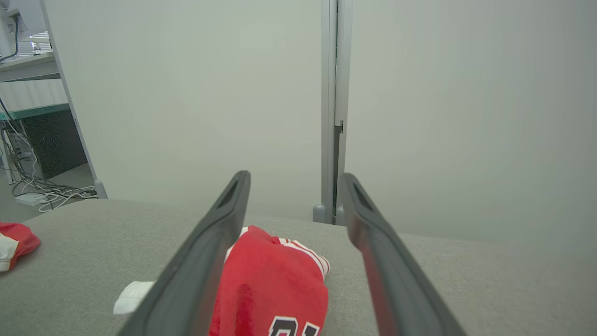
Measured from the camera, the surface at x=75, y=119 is 0.863 meters away.
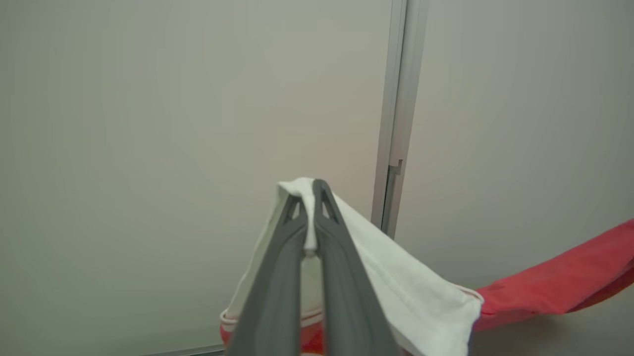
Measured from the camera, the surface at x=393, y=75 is 0.437 meters away.
